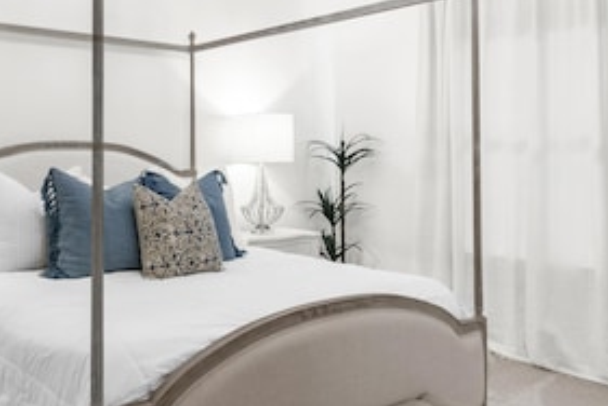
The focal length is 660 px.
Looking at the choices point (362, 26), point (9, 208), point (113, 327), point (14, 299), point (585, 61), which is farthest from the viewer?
point (362, 26)

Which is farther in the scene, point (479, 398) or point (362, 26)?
point (362, 26)

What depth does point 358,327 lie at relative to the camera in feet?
7.13

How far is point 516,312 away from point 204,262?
2091 mm

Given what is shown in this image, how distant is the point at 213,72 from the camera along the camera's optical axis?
13.5 ft

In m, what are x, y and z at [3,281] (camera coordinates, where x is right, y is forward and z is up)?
(-1.14, 2.37, -0.31)

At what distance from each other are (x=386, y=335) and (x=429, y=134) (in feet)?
7.80

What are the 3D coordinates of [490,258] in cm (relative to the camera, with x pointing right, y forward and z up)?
(102, 418, -30)

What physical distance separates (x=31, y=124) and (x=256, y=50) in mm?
1732

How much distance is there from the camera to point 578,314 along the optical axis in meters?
3.88

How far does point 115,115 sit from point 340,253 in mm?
1951

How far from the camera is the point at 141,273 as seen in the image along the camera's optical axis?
2.65 metres

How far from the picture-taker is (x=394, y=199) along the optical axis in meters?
4.66

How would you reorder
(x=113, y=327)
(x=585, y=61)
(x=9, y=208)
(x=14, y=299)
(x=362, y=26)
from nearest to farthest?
(x=113, y=327), (x=14, y=299), (x=9, y=208), (x=585, y=61), (x=362, y=26)

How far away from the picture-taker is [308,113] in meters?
4.83

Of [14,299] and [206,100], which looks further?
[206,100]

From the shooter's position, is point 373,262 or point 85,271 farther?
point 373,262

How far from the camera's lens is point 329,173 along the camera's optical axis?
16.3ft

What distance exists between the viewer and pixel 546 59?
386 cm

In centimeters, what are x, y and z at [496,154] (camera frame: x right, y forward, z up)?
(105, 410, 30)

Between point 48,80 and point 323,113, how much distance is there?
2.24 meters

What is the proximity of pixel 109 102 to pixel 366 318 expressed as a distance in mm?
2083

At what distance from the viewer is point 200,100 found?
4052 millimetres
